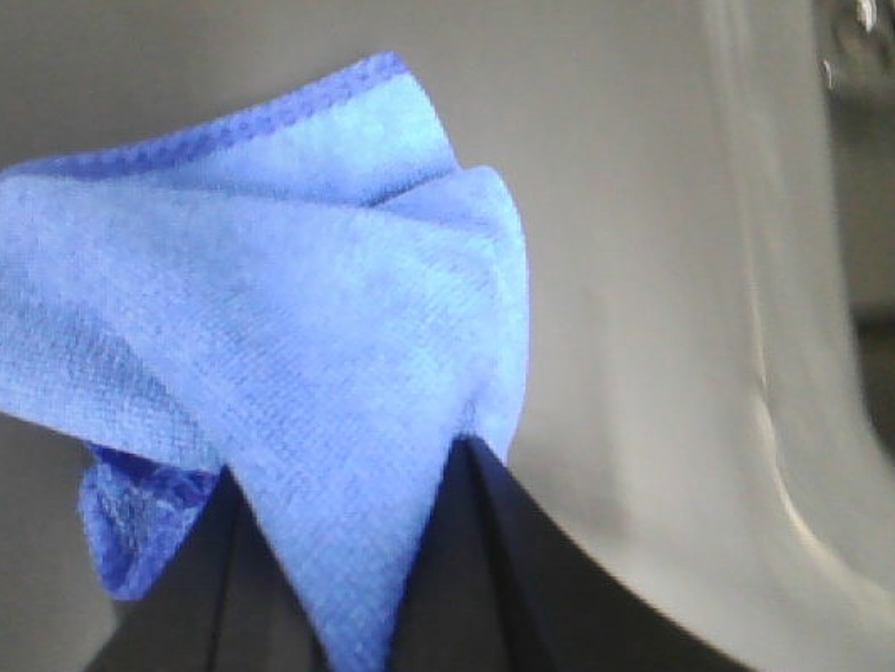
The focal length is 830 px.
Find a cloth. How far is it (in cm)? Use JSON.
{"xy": [240, 289], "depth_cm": 11.4}
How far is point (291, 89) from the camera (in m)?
0.19
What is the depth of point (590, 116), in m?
0.19
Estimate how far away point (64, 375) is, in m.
0.12
